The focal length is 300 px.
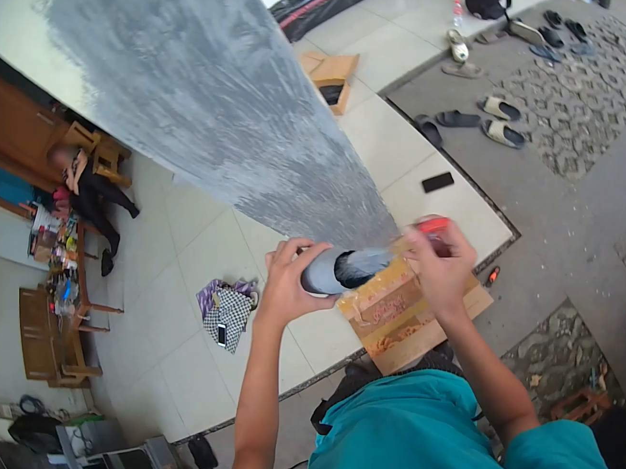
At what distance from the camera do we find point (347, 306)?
1343mm

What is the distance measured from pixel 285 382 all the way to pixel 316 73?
188.1cm

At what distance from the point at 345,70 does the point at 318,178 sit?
4.712 feet

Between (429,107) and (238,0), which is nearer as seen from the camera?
(238,0)

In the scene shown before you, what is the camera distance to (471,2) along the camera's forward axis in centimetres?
131.0

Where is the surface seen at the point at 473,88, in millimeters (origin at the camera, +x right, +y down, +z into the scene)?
(927, -876, 1392)

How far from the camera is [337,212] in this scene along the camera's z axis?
758 millimetres

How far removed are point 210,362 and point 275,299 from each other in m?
1.471

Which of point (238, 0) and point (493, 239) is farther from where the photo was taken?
point (493, 239)

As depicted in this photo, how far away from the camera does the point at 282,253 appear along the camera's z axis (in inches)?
17.73

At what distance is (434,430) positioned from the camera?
11.15 inches

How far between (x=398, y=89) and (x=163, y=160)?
1.627 meters

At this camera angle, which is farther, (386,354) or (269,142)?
(386,354)

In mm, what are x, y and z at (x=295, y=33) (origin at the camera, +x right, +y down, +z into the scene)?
(-205, -1700, 2083)

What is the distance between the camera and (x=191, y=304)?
5.714 ft

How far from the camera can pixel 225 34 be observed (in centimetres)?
28.9

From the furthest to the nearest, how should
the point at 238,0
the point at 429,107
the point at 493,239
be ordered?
the point at 429,107, the point at 493,239, the point at 238,0

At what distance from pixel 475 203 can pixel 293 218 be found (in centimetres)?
100.1

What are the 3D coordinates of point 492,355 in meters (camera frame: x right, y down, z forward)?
(0.227, 0.162, 0.307)

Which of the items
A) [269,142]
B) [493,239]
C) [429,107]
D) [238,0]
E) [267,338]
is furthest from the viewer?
[429,107]

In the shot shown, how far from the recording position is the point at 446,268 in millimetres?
309

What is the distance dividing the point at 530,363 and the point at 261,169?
137.8cm

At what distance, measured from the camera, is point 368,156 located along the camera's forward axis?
150.3cm
